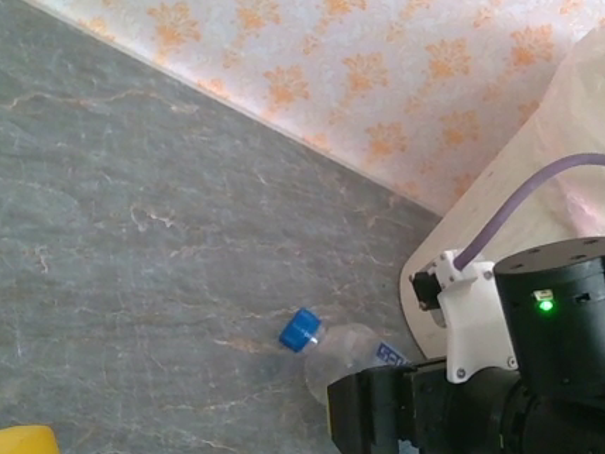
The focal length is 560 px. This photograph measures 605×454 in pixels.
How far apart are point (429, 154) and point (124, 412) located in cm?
51.1

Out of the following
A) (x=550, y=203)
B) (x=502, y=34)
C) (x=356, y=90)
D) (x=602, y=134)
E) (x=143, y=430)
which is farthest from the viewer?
(x=356, y=90)

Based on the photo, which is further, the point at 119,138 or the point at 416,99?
the point at 416,99

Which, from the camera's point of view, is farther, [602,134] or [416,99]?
[416,99]

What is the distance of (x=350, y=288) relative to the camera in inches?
20.98

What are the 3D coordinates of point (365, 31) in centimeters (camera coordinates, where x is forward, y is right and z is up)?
(62.0, 7.1, 21.7)

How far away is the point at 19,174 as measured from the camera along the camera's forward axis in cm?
42.4

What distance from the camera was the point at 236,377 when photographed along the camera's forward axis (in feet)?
1.314

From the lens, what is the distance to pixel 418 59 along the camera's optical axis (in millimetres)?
638

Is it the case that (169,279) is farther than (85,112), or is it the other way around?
(85,112)

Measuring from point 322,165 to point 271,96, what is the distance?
0.348 ft

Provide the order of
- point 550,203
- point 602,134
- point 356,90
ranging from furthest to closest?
point 356,90 → point 550,203 → point 602,134

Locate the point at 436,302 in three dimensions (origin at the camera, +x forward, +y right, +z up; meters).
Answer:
(0.330, 0.081, -0.045)

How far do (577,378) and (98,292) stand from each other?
306mm

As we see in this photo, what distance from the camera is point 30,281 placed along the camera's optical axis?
370 mm

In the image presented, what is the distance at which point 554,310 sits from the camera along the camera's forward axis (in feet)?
0.745

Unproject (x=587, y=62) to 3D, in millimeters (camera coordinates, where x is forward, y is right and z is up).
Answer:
(405, 211, 122)

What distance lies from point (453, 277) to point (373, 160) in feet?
1.355

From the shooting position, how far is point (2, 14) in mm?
539

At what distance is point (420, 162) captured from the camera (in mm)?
727

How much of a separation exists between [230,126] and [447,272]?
0.358 m

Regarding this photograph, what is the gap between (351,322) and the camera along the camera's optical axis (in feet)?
1.651

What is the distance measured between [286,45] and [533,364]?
1.611 ft
